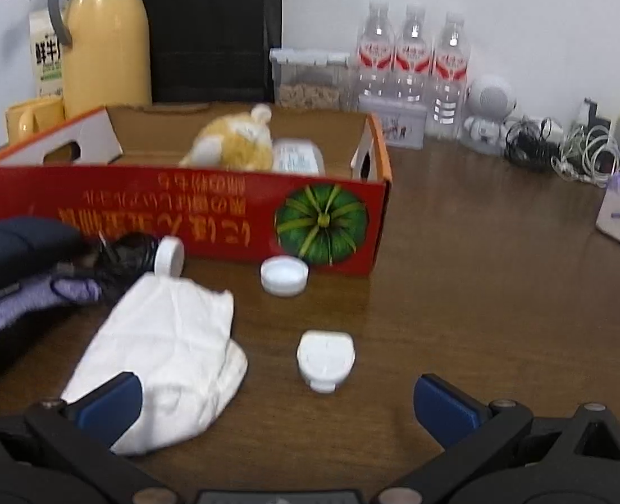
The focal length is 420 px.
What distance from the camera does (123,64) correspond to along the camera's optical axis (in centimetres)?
50.7

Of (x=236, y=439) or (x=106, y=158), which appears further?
(x=106, y=158)

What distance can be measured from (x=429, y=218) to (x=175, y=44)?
0.499m

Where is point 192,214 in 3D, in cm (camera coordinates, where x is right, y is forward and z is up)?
(-7.7, 26.9, 2.5)

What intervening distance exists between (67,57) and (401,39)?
51.9 centimetres

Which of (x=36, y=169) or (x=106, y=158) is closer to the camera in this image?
(x=36, y=169)

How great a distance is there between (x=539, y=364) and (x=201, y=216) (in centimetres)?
23.5

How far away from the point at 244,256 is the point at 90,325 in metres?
0.112

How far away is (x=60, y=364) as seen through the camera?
7.50 inches

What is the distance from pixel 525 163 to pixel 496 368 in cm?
50.6

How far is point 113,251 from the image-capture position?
0.846ft

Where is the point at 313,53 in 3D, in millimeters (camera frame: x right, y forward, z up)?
(9, 581, 299)

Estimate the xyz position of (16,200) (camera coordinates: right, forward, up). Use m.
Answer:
(-0.234, 0.274, 0.046)

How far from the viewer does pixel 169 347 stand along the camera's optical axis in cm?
18.7

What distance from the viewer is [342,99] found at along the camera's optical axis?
600 mm

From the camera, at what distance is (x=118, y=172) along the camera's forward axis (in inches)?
10.04

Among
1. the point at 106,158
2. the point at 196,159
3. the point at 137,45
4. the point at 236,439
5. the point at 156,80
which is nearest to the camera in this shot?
the point at 236,439

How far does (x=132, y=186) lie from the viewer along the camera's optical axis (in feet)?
0.853

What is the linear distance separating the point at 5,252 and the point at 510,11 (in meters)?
0.774

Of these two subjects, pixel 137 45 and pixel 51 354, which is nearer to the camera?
pixel 51 354

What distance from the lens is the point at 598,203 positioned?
0.503m

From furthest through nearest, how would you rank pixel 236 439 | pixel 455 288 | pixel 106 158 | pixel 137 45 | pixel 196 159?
pixel 137 45 → pixel 106 158 → pixel 455 288 → pixel 196 159 → pixel 236 439

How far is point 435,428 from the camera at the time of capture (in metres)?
0.113
